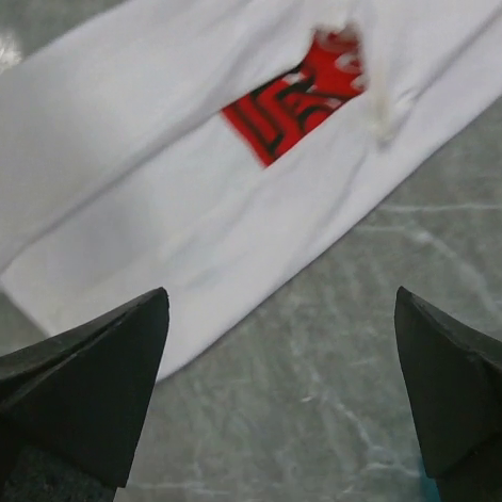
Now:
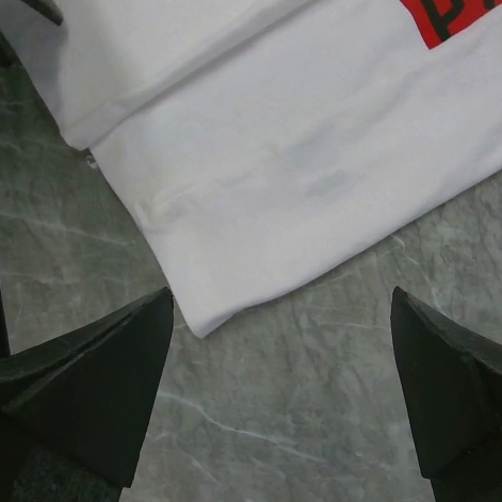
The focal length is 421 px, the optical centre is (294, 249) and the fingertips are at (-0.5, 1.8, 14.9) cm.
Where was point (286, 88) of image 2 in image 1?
[160, 209]
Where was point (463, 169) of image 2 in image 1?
[299, 254]
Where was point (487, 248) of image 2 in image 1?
[326, 307]
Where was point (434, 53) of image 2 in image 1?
[267, 172]
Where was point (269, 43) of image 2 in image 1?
[140, 176]
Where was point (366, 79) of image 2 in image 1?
[220, 196]
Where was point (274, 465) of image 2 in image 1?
out of view
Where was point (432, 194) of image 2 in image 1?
[280, 274]
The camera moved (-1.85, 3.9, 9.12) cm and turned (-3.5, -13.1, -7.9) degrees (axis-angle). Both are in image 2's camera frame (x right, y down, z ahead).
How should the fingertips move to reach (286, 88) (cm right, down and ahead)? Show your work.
Match in image 1: (160, 209)
Lens distortion: small
With the camera's turn undone = (160, 209) rotated by (3.5, 13.1, 7.9) degrees = (268, 174)
Disparity in y = 174 - 88 = 86 px
Pixels from centre = 174 - 249 = -75 px
Depth = (focal length * move down - pixels from centre * move ahead) / disparity = (421 * 3.9 - (-75) * 9.12) / 86 = (1641.9 - (-684)) / 86 = 2325.9 / 86 = 27.0 cm
Right of the camera = (x - centre x) * depth / focal length = (286 - 294) * 27.0 / 421 = -0.5 cm
Down from the camera = (y - centre y) * depth / focal length = (88 - 249) * 27.0 / 421 = -10.3 cm
Offset = (right, down, depth) - fingertips = (-0.5, -10.3, 27.0) - (-0.5, 1.8, 14.9) = (0.0, -12.1, 12.1) cm
If I closed now, would that point be between the fingertips? no
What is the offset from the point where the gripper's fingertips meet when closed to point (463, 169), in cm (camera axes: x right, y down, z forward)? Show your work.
Match in image 1: (299, 254)
Lens distortion: small
With the camera's turn undone = (299, 254) rotated by (3.5, 13.1, 7.9) degrees = (398, 235)
Disparity in y = 235 - 169 = 66 px
Pixels from centre = 235 - 249 = -14 px
Depth = (focal length * move down - pixels from centre * move ahead) / disparity = (421 * 3.9 - (-14) * 9.12) / 66 = (1641.9 - (-127.68)) / 66 = 1769.58 / 66 = 26.8 cm
Right of the camera = (x - centre x) * depth / focal length = (463 - 294) * 26.8 / 421 = 10.8 cm
Down from the camera = (y - centre y) * depth / focal length = (169 - 249) * 26.8 / 421 = -5.1 cm
Offset = (right, down, depth) - fingertips = (10.8, -5.1, 26.8) - (-0.5, 1.8, 14.9) = (11.3, -6.9, 11.9) cm
If I closed now, would that point be between the fingertips? no
